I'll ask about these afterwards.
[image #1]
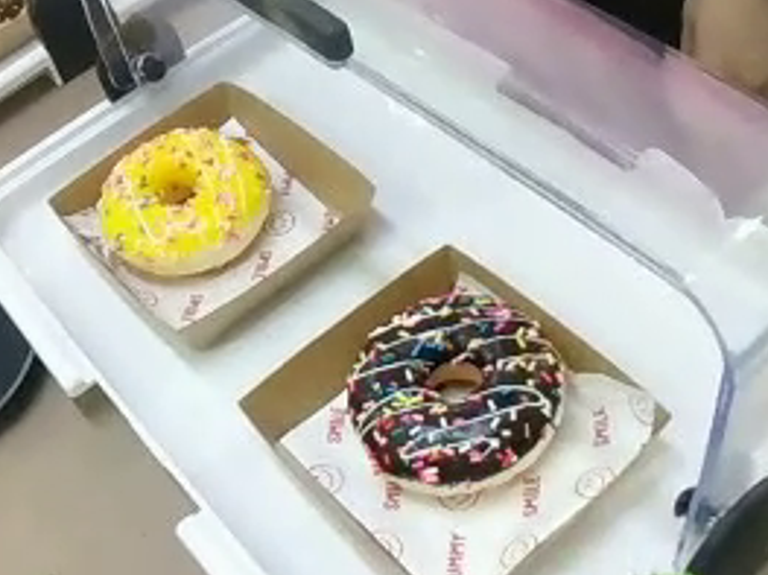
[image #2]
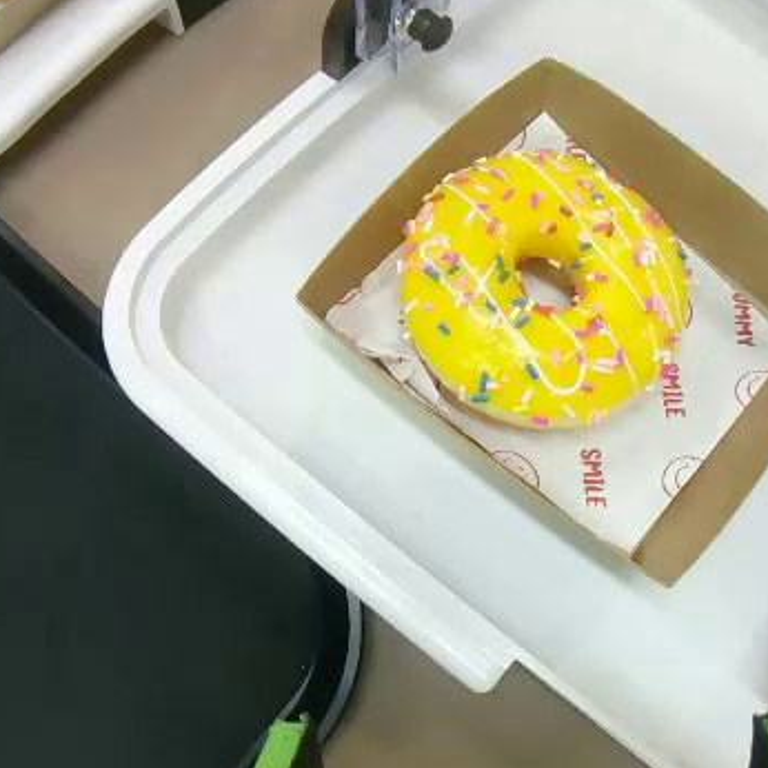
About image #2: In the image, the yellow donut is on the right.
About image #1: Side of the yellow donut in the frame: left.
